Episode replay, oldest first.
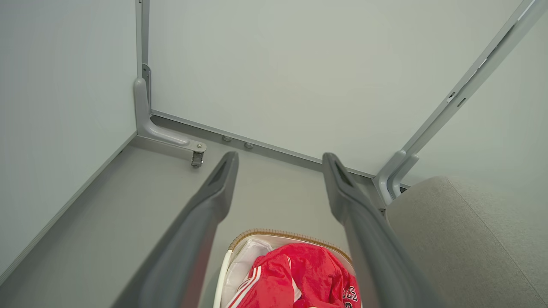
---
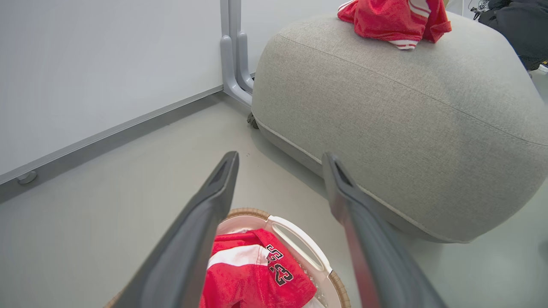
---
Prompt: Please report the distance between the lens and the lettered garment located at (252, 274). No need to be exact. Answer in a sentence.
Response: The estimated depth of the lettered garment located at (252, 274) from the camera is 30 centimeters.

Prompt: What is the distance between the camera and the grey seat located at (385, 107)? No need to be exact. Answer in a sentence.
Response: The estimated depth of the grey seat located at (385, 107) from the camera is 35 centimeters.

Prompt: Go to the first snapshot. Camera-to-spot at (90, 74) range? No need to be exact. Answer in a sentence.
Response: The depth at the spot at (90, 74) is 41 centimeters.

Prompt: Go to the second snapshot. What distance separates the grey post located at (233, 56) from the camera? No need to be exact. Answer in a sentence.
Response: The grey post located at (233, 56) appears at a camera distance of 74 centimeters.

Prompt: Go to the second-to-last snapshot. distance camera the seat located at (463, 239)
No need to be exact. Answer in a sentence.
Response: From where the picture was taken, the seat located at (463, 239) is about 47 centimeters away.

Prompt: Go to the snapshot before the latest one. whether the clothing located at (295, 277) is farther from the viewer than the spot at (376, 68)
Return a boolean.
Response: False

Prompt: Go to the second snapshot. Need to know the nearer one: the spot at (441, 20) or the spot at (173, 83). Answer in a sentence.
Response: Between the spot at (441, 20) and the spot at (173, 83), the lens is nearest to the spot at (441, 20).

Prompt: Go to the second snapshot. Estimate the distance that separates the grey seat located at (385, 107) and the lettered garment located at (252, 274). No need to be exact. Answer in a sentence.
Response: The grey seat located at (385, 107) and the lettered garment located at (252, 274) are 34 centimeters apart.

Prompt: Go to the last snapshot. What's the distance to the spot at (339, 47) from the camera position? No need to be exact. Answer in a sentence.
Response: The spot at (339, 47) lies at roughly 39 centimeters from the camera.

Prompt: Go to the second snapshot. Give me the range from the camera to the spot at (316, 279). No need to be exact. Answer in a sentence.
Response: The distance from the camera to the spot at (316, 279) comes out to 32 centimeters.

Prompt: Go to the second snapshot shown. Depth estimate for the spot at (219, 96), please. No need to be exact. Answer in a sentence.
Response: Measured from the camera, the spot at (219, 96) is 86 centimeters away.

